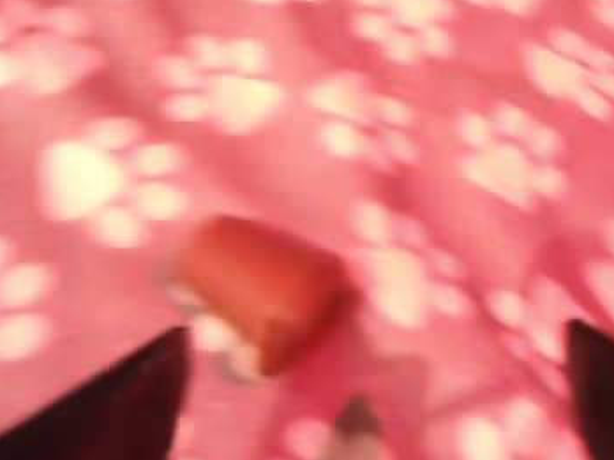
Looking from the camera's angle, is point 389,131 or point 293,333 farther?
point 389,131

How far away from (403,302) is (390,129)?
0.051 m

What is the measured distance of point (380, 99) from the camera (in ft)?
0.734

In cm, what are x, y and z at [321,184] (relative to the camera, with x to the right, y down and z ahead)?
(0.4, -1.2, 20.8)

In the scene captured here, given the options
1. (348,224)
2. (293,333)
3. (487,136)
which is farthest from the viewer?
(487,136)

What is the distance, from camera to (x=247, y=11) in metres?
0.229

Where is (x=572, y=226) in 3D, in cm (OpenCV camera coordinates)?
(7.4, -0.1, 21.9)

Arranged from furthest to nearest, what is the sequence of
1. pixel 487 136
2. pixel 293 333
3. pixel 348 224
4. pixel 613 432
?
pixel 487 136 > pixel 348 224 > pixel 293 333 > pixel 613 432

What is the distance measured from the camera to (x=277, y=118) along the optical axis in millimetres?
214

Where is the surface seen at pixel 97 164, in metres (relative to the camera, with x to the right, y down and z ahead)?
(-0.052, -0.016, 0.200)

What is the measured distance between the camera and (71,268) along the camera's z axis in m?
0.188

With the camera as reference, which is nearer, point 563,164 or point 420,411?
point 420,411

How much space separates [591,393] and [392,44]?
0.472 feet

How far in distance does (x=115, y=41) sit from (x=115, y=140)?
0.032 m

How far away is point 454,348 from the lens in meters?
0.195

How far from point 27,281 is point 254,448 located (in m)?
0.064

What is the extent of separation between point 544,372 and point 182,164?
104 mm

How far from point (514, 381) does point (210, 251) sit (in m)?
0.080

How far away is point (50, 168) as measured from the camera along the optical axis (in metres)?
0.197

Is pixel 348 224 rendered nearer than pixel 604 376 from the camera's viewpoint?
No

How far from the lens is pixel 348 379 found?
0.616ft

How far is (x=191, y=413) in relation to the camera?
0.179 meters

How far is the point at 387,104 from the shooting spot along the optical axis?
0.734ft
